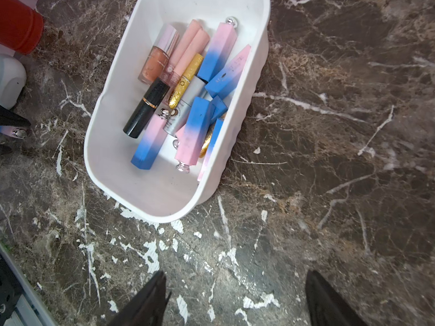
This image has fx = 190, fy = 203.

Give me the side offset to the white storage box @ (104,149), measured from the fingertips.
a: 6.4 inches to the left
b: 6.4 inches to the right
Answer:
a
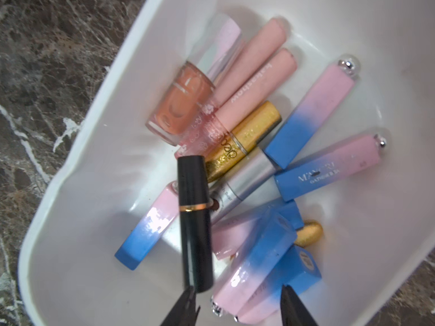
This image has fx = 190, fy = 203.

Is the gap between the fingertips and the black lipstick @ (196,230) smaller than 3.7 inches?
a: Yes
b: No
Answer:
a
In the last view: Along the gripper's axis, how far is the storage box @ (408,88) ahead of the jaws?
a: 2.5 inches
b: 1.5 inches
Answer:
a
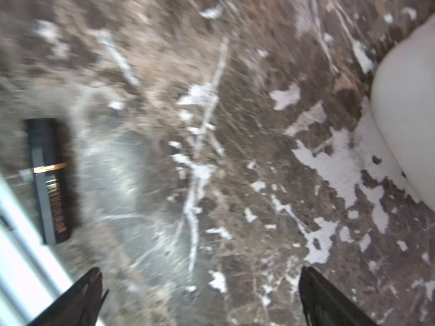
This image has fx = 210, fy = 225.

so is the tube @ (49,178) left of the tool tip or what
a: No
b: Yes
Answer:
b
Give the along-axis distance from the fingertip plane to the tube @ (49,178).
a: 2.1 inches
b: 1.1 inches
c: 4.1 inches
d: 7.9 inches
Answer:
a
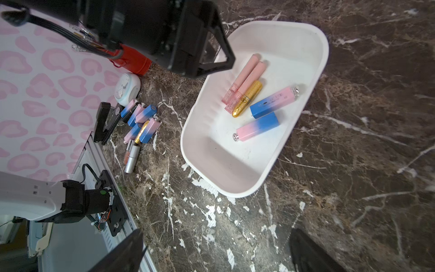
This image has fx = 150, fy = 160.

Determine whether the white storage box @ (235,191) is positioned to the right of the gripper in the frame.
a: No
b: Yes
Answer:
b
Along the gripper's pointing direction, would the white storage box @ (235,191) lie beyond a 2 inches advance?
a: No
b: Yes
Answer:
b
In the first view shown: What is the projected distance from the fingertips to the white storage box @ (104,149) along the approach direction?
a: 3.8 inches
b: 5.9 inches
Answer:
b
